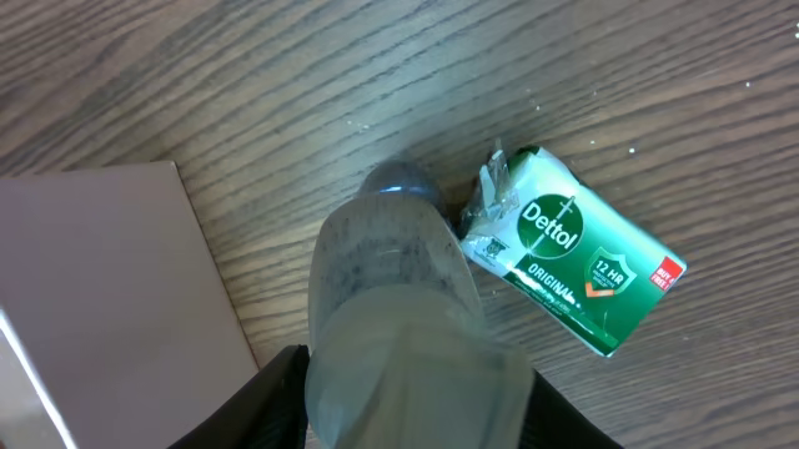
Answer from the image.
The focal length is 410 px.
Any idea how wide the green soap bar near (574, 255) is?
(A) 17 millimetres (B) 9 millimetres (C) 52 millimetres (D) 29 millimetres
C
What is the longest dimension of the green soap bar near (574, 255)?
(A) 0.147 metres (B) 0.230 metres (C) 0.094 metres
C
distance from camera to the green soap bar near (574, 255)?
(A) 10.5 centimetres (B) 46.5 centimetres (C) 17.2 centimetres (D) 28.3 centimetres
C
